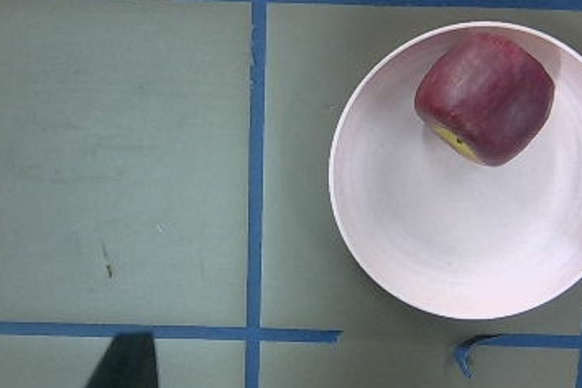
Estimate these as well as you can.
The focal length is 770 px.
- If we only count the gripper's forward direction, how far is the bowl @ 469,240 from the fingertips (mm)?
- About 357 mm along the axis.
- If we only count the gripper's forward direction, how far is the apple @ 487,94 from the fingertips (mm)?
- About 292 mm along the axis.
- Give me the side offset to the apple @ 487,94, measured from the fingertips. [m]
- Around 0.071 m to the right.
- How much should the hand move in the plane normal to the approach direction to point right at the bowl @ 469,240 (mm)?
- The gripper should go 75 mm to the right and 88 mm down.
